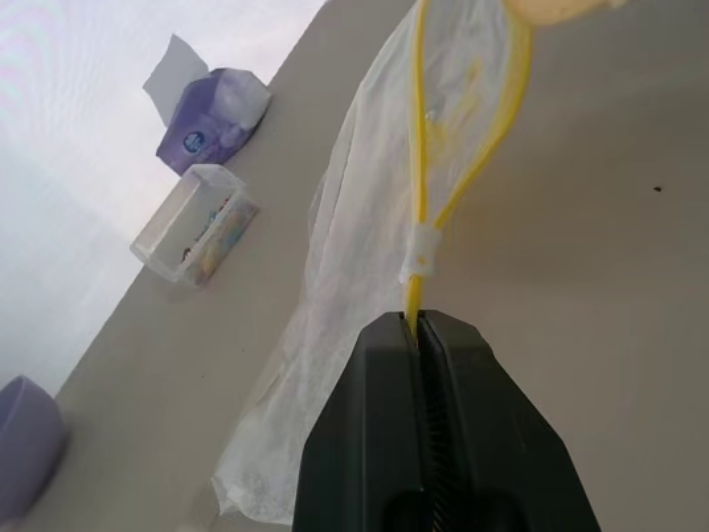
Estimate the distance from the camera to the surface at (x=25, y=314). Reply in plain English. 30.5 in, roughly.
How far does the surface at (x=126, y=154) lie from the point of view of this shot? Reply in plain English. That's 32.1 in.
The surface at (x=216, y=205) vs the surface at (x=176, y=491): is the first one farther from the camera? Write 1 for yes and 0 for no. 1
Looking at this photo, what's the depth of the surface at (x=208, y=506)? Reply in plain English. Maybe 9.8 in.
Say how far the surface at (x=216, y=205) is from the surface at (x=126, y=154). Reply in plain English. roughly 15.3 in
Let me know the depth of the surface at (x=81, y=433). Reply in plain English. Estimated at 17.7 in.
